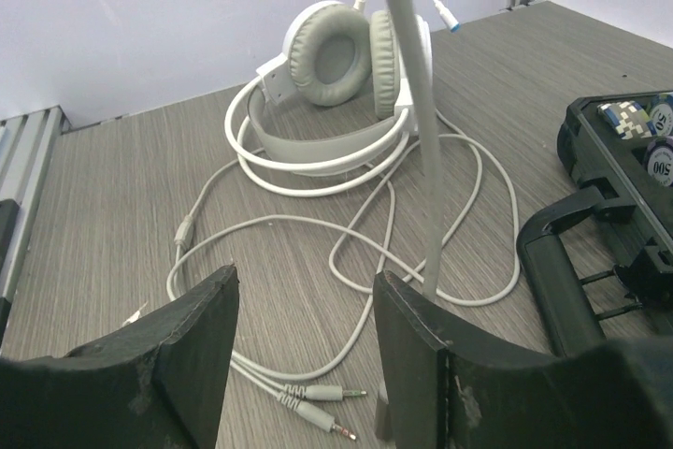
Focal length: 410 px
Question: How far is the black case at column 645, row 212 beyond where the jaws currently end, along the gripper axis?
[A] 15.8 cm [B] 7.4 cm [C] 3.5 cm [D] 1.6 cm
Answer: [B]

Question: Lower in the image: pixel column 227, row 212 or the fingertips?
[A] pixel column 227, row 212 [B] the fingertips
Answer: [B]

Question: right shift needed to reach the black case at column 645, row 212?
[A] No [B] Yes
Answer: [B]

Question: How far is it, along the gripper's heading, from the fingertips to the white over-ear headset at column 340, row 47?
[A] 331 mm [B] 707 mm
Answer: [A]

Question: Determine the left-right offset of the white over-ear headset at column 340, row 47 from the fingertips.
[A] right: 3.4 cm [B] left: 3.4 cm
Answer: [A]

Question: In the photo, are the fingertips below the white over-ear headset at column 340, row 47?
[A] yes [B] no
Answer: [A]

